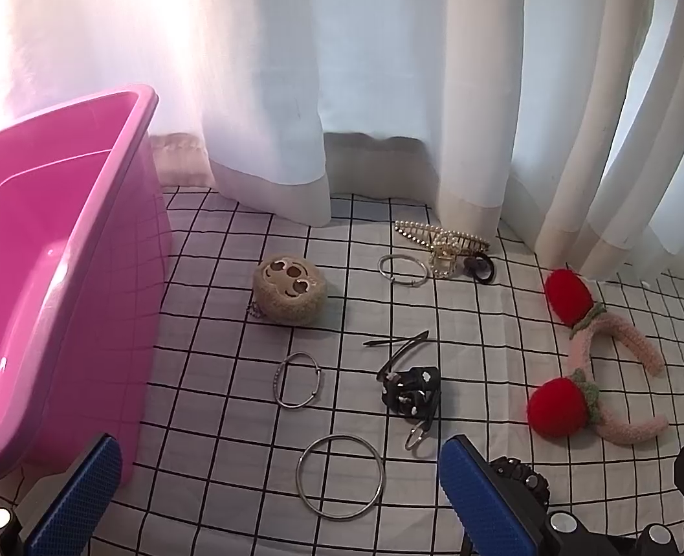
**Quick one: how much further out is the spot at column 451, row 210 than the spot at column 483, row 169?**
2.7 in

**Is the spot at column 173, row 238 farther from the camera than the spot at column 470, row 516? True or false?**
True

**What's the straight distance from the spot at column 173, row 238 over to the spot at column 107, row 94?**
7.6 in

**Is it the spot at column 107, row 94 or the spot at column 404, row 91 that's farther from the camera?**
The spot at column 404, row 91

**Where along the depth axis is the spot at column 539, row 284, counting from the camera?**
17.1 in

